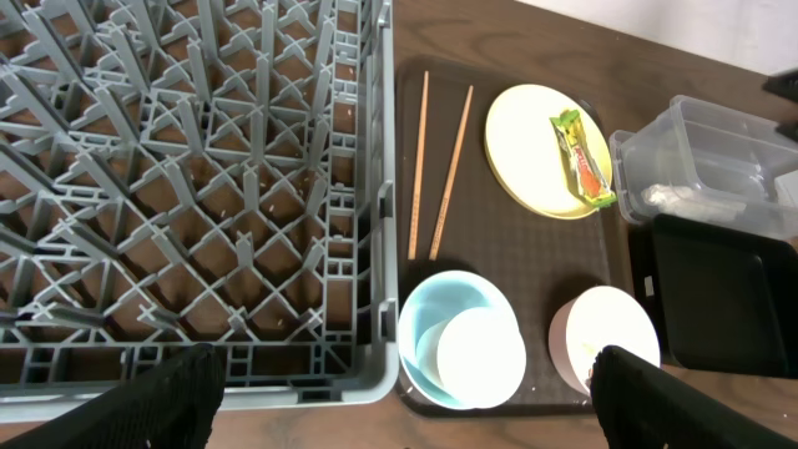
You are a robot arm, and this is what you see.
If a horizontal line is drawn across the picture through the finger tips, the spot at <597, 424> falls below it.
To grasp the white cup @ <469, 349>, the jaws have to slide right.
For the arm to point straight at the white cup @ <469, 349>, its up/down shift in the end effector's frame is 155 mm down.
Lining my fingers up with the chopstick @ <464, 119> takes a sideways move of 76 mm right.
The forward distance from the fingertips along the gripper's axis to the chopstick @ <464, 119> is 432 mm.
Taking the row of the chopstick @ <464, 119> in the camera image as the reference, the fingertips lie below it.
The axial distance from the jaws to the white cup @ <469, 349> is 171 mm.
